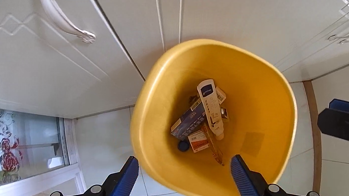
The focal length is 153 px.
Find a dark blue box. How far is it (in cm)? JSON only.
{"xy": [189, 121], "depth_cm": 35.4}
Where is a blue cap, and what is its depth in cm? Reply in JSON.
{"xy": [183, 146], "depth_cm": 38.5}
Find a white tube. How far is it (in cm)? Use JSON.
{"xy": [210, 109], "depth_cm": 34.0}
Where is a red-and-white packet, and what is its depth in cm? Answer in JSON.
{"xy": [199, 142], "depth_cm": 38.1}
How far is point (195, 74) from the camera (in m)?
0.281
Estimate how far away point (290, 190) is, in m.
0.668
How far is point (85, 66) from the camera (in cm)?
20.7
